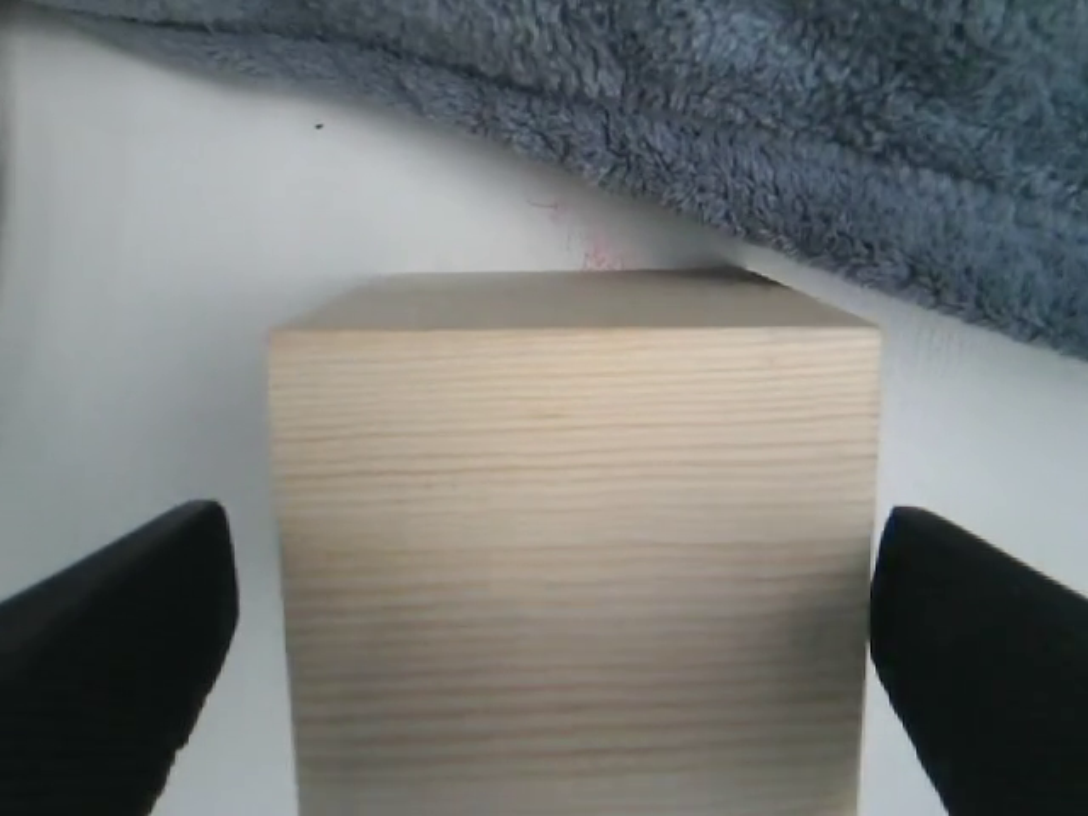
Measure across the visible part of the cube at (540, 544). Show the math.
Actual span ≈ 7.4 cm
Edges: (281, 544), (867, 544)
Span in the image = 867 − 281 = 586 px
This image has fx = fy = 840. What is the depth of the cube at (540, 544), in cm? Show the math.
Distance = focal length × actual span ÷ span in the image = 840 × 7.4 ÷ 586 = 10.6 cm
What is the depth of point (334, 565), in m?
0.11
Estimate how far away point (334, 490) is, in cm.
10.7
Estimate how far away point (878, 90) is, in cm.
12.6
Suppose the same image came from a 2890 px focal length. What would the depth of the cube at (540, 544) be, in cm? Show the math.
Distance = focal length × actual span ÷ span in the image = 2890 × 7.4 ÷ 586 = 36.5 cm
